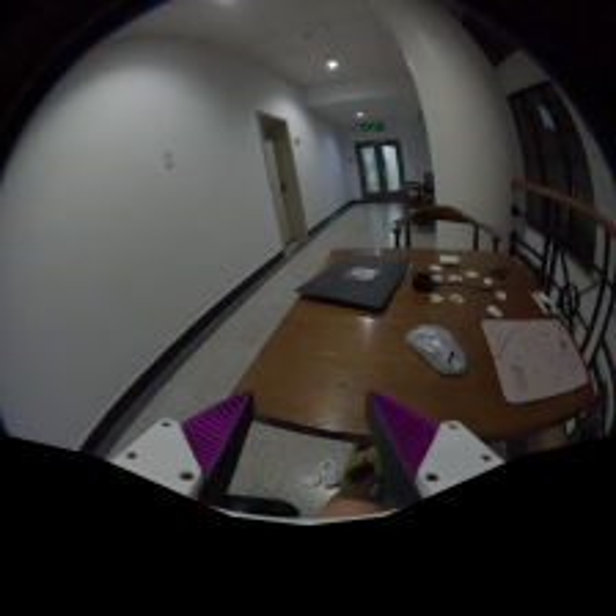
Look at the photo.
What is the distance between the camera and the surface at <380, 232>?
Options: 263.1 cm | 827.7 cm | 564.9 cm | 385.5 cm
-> 385.5 cm
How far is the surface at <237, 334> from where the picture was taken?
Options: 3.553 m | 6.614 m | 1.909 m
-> 1.909 m
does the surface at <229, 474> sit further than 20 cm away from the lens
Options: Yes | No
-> No
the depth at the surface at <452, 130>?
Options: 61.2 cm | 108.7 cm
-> 108.7 cm
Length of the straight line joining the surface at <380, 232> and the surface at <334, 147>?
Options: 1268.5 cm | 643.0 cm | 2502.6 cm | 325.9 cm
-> 325.9 cm
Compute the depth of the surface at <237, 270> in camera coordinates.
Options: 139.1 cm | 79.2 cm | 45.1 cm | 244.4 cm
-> 244.4 cm
